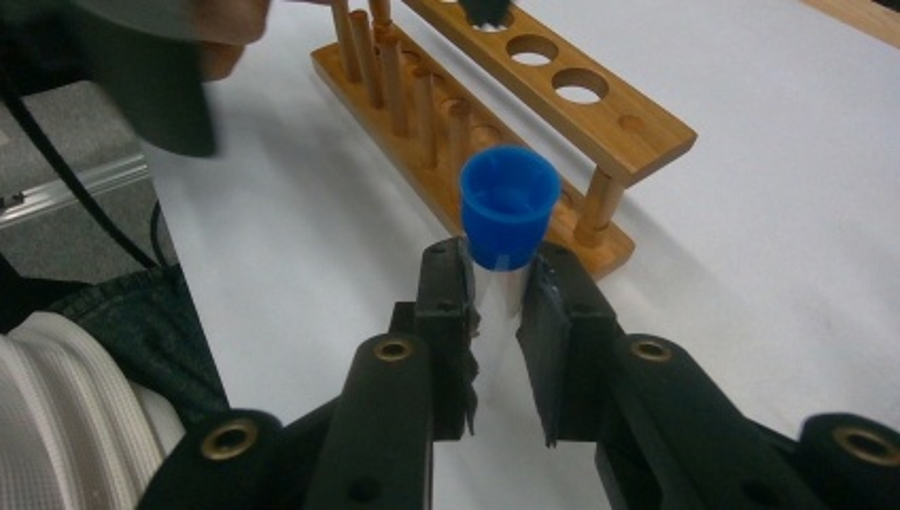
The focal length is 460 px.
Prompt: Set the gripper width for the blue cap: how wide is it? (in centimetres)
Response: 1.3 centimetres

